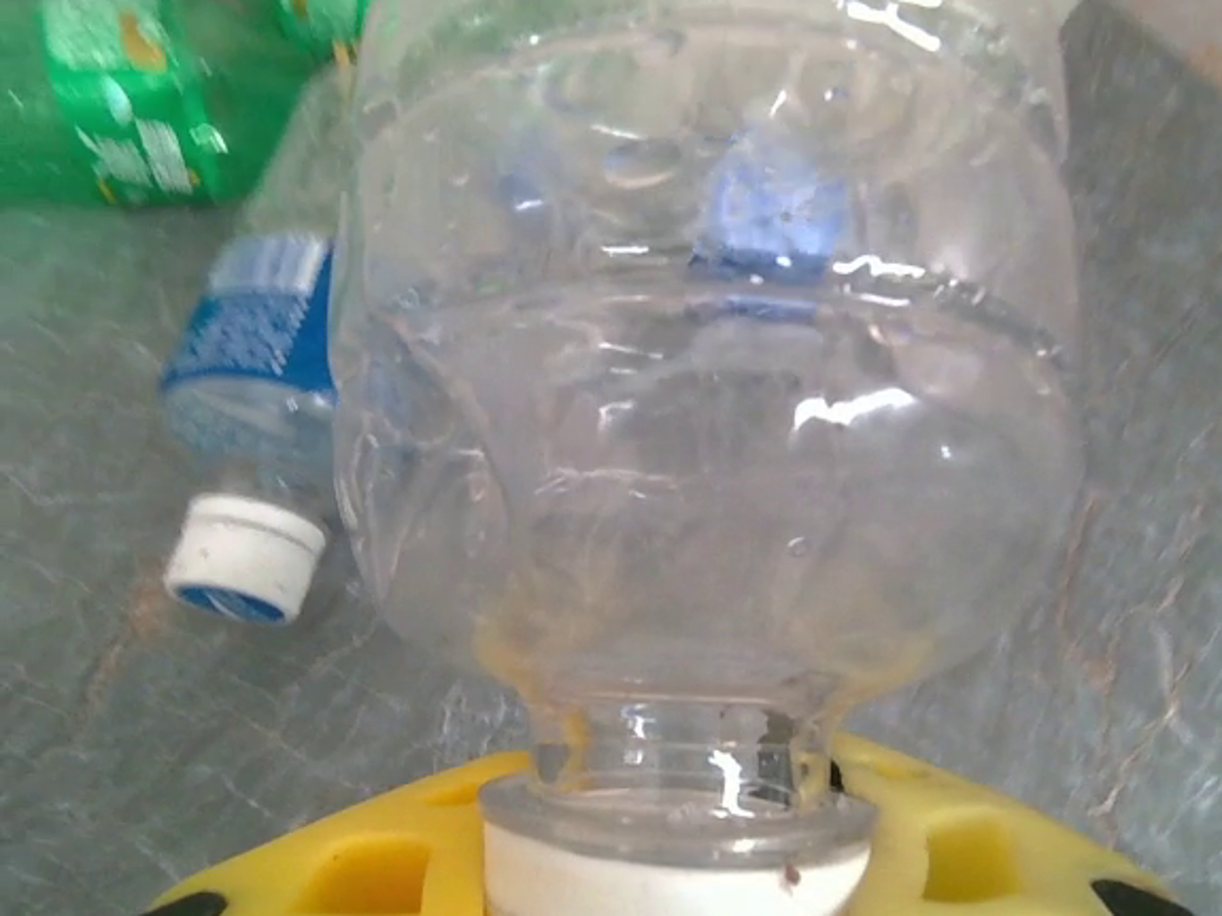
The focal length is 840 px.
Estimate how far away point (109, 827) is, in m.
0.196
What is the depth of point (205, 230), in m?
0.277
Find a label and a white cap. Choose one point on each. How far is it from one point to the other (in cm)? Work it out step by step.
Label: pixel (124, 86), depth ≈ 23.1 cm
White cap: pixel (243, 562), depth ≈ 18.7 cm
Offset across the image ≈ 14.0 cm
Depth offset = 23.1 − 18.7 = 4.4 cm
Total distance = √(offset across the image² + depth offset²) = √(14.0² + 4.4²) = 14.7 cm
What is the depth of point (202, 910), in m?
0.061
